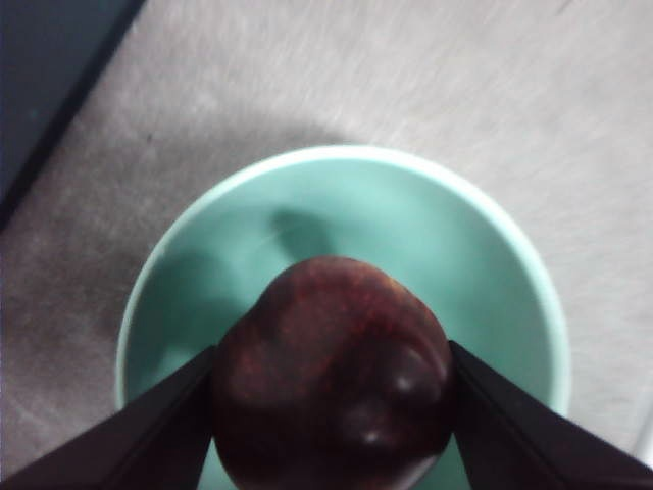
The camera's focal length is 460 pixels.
**The spot at (100, 181) is how far from the camera?**
The depth of the spot at (100, 181) is 17.7 centimetres.

**i need the depth for the spot at (624, 194)**
Along the camera's viewing axis, the spot at (624, 194) is 19.6 centimetres out.

**Tell me how far into the scene the spot at (108, 373) sits, measured from the camera.**
From the viewpoint of this photo, the spot at (108, 373) is 17.4 centimetres away.

**Looking at this photo, what's the depth of the spot at (187, 425)?**
The distance between the lens and the spot at (187, 425) is 9.7 centimetres.

**In this picture, how far from the camera is the spot at (88, 309)?**
Along the camera's viewing axis, the spot at (88, 309) is 17.4 centimetres out.

**How far from the camera would you say the spot at (92, 275) is?**
Looking through the camera, the spot at (92, 275) is about 17.5 centimetres away.

**what's the real distance the spot at (88, 309) to the spot at (100, 181)**
Measured in 3D, the distance from the spot at (88, 309) to the spot at (100, 181) is 4.9 centimetres.

